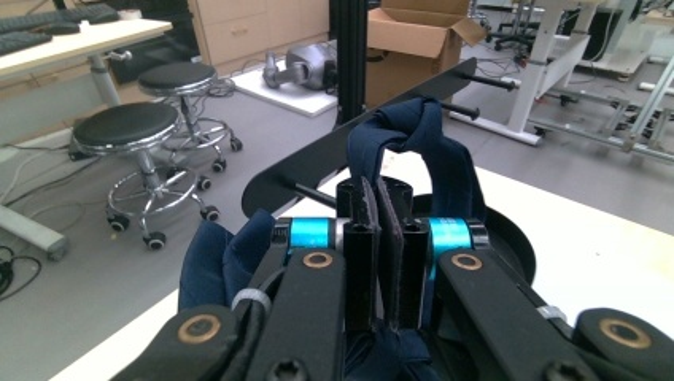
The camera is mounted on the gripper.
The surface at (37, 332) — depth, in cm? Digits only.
102.0
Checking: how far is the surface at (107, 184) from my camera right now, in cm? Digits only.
158.4
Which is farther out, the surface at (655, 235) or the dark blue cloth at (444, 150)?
surface at (655, 235)
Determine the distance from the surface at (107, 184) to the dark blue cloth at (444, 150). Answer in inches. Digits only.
71.9
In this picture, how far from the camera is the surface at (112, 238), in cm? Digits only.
130.8
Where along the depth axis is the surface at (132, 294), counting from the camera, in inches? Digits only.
43.9
